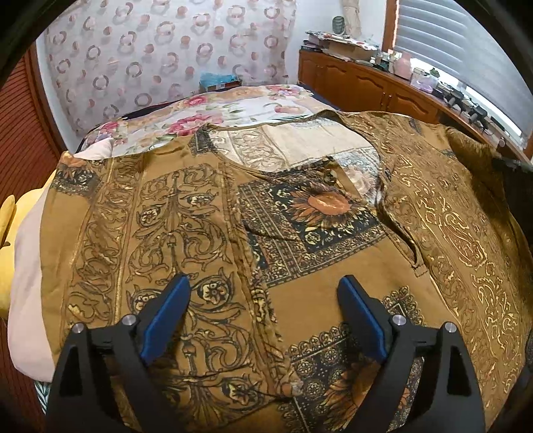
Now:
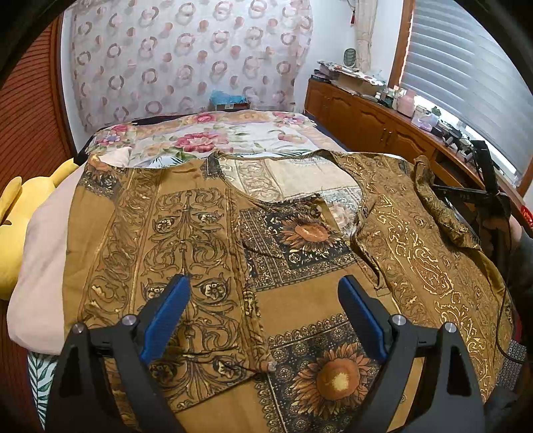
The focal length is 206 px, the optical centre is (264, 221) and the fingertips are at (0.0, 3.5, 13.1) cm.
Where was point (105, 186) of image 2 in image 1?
[79, 183]
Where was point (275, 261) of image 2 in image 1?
[289, 245]
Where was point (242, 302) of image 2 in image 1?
[251, 305]
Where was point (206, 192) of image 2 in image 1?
[196, 169]
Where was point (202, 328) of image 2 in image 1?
[204, 343]
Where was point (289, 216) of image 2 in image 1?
[299, 186]
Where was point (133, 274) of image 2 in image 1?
[117, 282]
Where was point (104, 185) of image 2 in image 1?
[77, 182]
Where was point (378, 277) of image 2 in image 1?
[415, 252]
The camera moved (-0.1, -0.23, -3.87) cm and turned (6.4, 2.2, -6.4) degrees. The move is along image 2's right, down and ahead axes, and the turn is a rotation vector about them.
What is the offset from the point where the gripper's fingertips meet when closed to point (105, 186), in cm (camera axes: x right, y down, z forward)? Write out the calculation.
Match in image 1: (79, 183)
Lens distortion: too large to triangulate
Depth by eye: about 15.2 cm
Right of the camera: about -15.4 cm
Down from the camera: about -3.4 cm
Offset = (right, down, depth) - fingertips = (-15.4, -3.4, 15.2) - (0.0, 3.5, 13.1) = (-15.4, -6.9, 2.1) cm
Between the fingers? no
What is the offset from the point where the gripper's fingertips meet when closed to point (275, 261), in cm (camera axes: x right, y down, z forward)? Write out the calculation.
Match in image 1: (289, 245)
Lens distortion: too large to triangulate
Depth by eye: about 16.8 cm
Right of the camera = (x - centre x) * depth / focal length = (275 - 264) * 16.8 / 206 = 0.9 cm
Down from the camera = (y - centre y) * depth / focal length = (261 - 221) * 16.8 / 206 = 3.3 cm
Offset = (right, down, depth) - fingertips = (0.9, 3.3, 16.8) - (0.0, 3.5, 13.1) = (0.9, -0.2, 3.7) cm
Between the fingers? no
